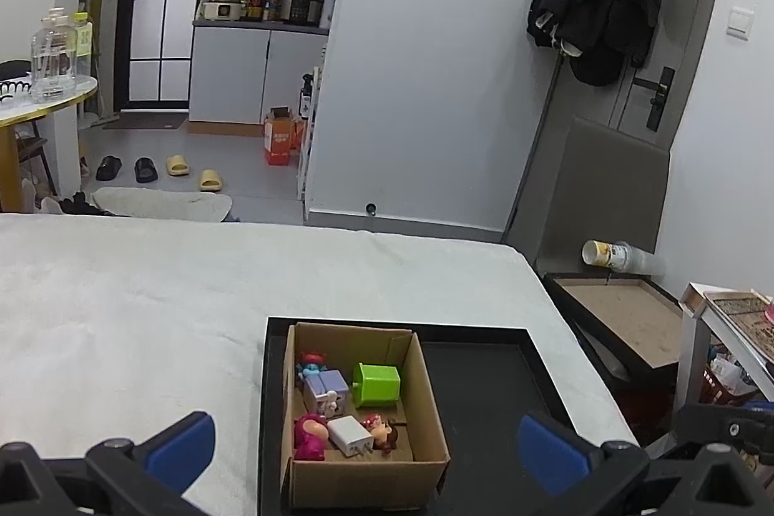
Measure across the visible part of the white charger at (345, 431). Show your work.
Physical span ≈ 5.8 cm
Opposite edges: (332, 419), (366, 452)
Span in pixels = √((366 − 332)² + (452 − 419)²) = 47 px
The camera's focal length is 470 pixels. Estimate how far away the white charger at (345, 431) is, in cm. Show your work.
Depth = focal length × physical span ÷ span in pixels = 470 × 5.8 ÷ 47 = 58.0 cm
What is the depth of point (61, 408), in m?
0.504
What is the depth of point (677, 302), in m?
1.074
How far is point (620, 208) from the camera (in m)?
1.145
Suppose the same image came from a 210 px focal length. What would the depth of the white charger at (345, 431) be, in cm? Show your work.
Depth = focal length × physical span ÷ span in pixels = 210 × 5.8 ÷ 47 = 25.9 cm
